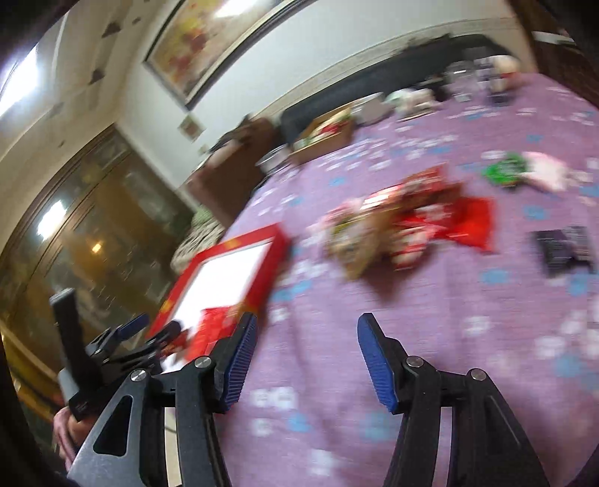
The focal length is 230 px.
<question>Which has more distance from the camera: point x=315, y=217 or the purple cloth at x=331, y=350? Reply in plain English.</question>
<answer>Point x=315, y=217 is further away.</answer>
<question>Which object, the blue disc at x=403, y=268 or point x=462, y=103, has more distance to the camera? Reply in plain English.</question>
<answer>I can't spot any blue disc.</answer>
